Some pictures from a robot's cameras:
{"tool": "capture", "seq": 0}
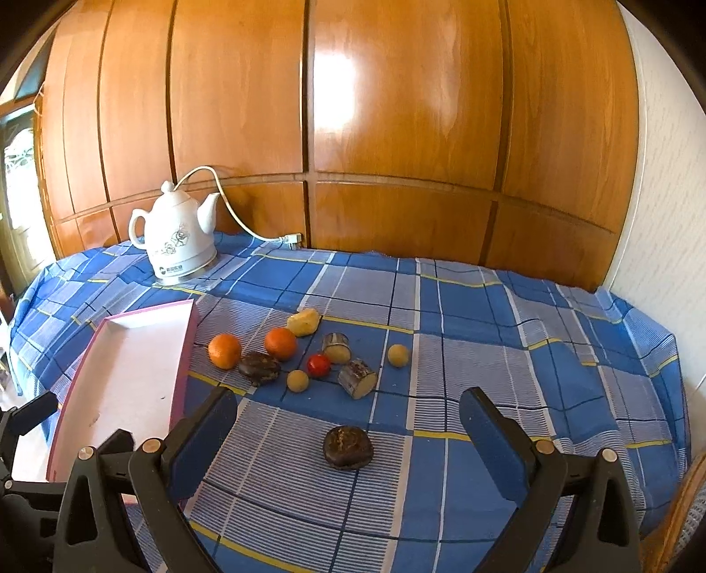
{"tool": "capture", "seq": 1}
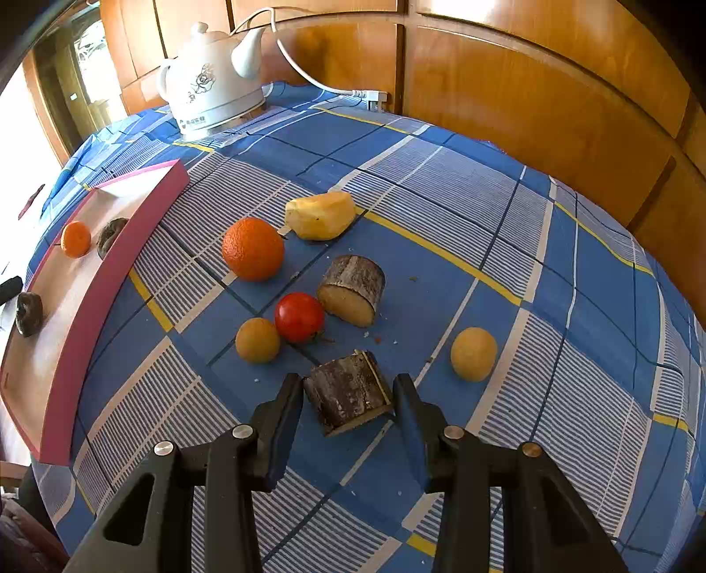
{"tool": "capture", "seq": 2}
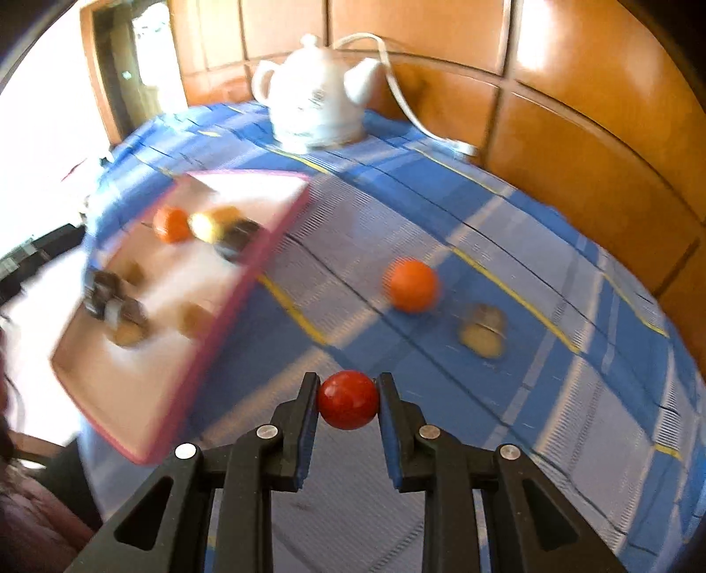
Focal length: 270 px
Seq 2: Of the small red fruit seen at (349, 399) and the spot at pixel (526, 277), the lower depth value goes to the small red fruit seen at (349, 399).
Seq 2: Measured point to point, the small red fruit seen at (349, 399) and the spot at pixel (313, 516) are 9.4 centimetres apart.
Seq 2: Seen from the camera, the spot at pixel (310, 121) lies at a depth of 32.5 centimetres.
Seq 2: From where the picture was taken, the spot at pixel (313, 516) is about 12.6 centimetres away.
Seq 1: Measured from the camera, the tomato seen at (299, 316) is 13.4 centimetres away.
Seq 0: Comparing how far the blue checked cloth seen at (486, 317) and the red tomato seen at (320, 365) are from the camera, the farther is the blue checked cloth.
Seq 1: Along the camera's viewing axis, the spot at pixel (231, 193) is 21.7 centimetres out.
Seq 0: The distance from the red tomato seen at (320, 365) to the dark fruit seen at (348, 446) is 10.6 centimetres.
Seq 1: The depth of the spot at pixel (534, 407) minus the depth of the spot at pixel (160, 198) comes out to -7.1 centimetres.
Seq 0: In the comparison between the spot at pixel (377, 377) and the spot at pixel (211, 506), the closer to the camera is the spot at pixel (211, 506).
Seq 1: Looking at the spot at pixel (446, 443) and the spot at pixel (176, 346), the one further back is the spot at pixel (176, 346).
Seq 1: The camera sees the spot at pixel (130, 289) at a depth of 16.5 centimetres.
